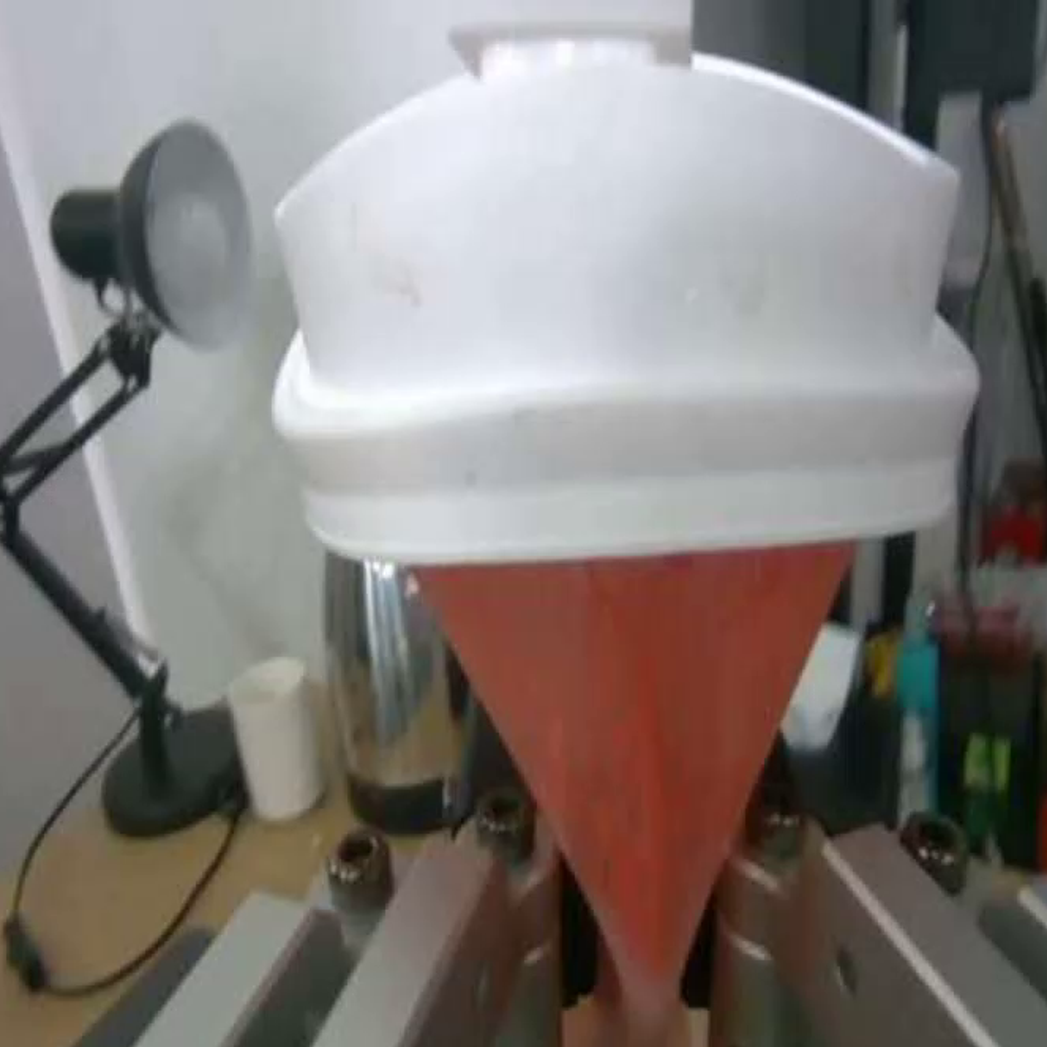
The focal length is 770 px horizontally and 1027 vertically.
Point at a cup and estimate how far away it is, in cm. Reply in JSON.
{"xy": [270, 716], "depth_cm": 66.5}
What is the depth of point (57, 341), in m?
0.98
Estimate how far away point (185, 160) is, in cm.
52.6
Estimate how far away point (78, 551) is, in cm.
101.6
